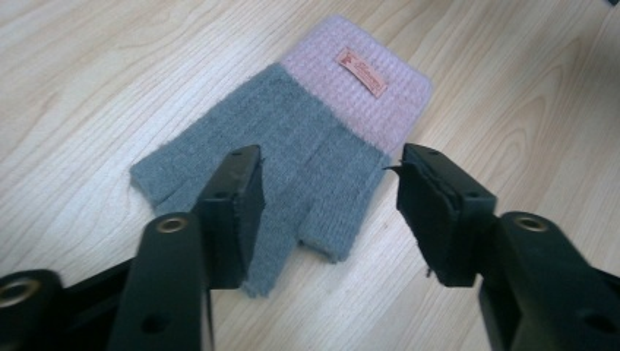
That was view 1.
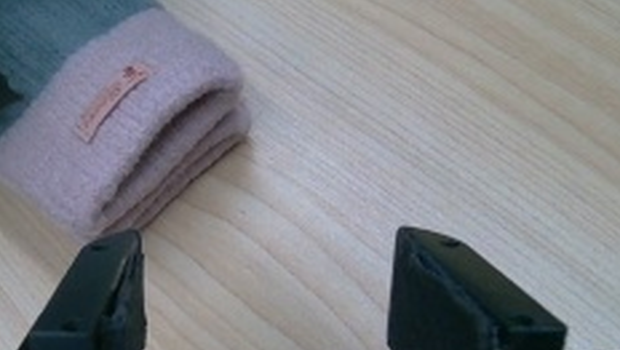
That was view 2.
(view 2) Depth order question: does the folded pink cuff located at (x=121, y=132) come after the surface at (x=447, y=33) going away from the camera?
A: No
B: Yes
A

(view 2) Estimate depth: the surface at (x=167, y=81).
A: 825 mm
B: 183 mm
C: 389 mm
B

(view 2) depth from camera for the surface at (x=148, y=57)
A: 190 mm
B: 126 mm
A

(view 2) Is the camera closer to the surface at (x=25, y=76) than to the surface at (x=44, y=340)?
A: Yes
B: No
B

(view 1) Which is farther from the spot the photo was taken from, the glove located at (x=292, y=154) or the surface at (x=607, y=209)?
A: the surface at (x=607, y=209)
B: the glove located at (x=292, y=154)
A

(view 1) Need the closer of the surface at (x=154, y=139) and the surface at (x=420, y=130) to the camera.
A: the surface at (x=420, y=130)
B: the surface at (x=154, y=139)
B

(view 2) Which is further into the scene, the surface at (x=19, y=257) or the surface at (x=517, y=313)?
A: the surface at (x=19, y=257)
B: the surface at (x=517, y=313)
A

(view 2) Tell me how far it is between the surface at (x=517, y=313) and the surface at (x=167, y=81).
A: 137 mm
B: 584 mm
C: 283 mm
A

